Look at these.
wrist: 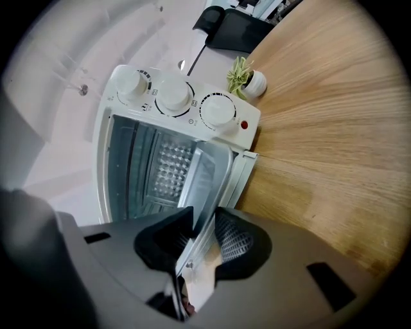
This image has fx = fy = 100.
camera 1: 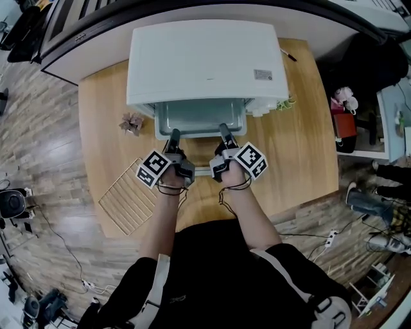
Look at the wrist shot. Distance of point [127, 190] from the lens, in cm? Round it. 19
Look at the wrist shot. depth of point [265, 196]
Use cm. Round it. 12
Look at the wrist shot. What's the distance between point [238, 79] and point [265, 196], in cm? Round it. 23
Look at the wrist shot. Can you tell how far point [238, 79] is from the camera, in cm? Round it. 16
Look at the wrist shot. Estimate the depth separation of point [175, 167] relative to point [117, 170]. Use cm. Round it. 24
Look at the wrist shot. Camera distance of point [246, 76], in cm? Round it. 14
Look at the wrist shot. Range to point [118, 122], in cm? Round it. 12
